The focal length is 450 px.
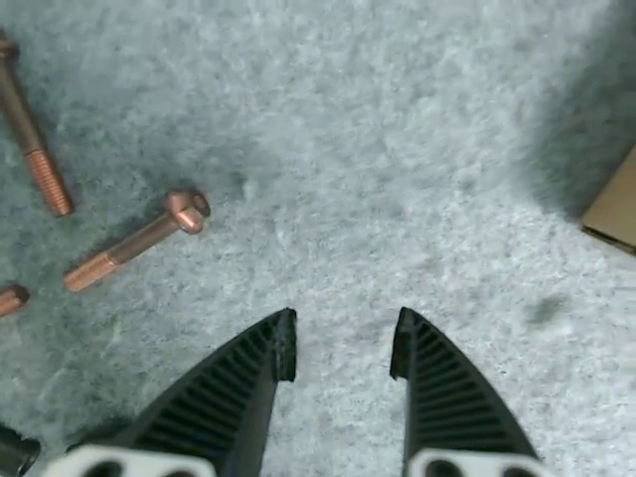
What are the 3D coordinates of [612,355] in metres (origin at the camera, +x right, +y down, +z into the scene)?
(0.123, 0.051, 0.197)

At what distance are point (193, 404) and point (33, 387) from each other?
0.600 ft

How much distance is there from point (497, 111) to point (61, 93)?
178 millimetres

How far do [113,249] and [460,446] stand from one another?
165mm

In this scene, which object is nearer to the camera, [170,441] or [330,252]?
[170,441]

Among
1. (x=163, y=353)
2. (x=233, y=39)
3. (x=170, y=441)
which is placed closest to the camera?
(x=170, y=441)

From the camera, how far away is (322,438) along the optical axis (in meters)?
0.216

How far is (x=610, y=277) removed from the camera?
0.189 metres

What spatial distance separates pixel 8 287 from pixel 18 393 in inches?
2.21

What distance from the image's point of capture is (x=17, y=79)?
18.5cm

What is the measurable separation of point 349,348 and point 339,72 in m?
0.119

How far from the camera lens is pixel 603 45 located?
0.168m

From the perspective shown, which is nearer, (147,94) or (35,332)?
(147,94)

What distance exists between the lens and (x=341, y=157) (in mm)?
185

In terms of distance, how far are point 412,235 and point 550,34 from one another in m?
0.091

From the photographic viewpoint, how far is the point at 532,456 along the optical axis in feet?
0.254

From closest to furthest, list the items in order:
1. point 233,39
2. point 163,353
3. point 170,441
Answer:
point 170,441 < point 233,39 < point 163,353

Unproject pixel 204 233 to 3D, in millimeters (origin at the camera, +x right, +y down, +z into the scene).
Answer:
(-55, -3, 197)

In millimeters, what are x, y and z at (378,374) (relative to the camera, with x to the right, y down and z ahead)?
(22, 62, 206)

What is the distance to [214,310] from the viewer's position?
0.672 ft

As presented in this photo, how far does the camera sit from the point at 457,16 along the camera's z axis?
0.556ft

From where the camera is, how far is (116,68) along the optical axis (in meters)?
0.183

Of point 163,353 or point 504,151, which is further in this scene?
point 163,353
